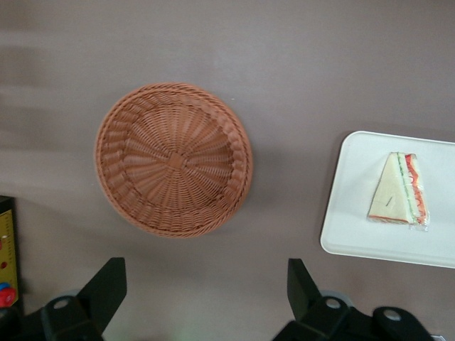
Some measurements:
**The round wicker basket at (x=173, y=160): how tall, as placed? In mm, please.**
approx. 61 millimetres

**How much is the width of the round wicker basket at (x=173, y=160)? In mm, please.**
approx. 287 millimetres

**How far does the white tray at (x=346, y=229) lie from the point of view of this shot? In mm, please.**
approx. 583 millimetres

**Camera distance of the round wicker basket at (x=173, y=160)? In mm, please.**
approx. 545 millimetres

